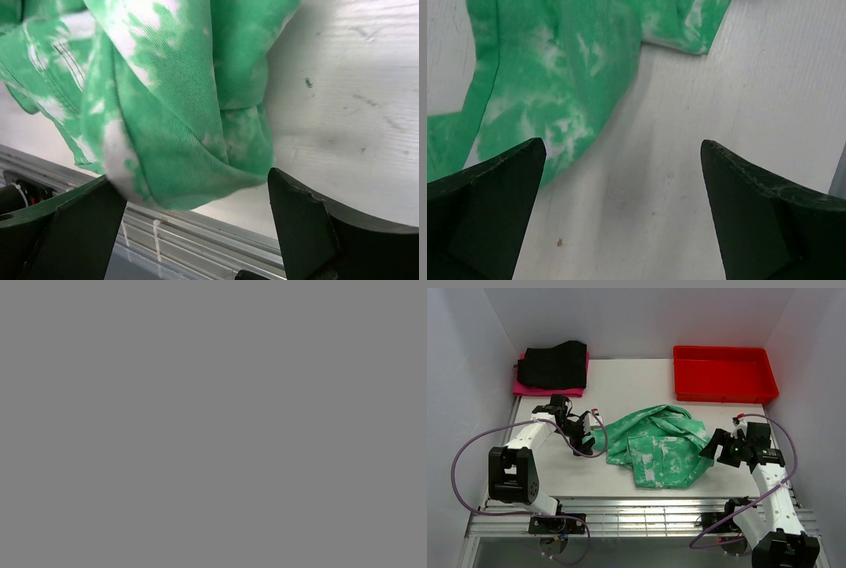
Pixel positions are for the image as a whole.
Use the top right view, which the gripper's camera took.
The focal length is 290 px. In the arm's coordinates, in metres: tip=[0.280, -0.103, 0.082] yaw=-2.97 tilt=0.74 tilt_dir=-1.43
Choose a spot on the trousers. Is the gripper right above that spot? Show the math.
Trousers: pixel (572, 53)
Where the gripper would land: (623, 123)
Error right in the image ≈ -0.029 m
Error up in the image ≈ 0.050 m
Image right, in the arm's axes = (cos(yaw), sin(yaw)) = (cos(-2.97), sin(-2.97)) = (-0.985, -0.171)
Image up, in the arm's axes = (-sin(yaw), cos(yaw)) = (0.171, -0.985)
Move = error right * image right + error up * image up = -0.029 * (-0.985, -0.171) + 0.050 * (0.171, -0.985) = (0.037, -0.044) m
Goal = tip + move = (0.280, -0.103) + (0.037, -0.044) = (0.317, -0.147) m
Distance to move = sqrt(0.037^2 + (-0.044)^2) = 0.057 m
Lined up (within 0.02 m)? 0.057 >= 0.02, so no
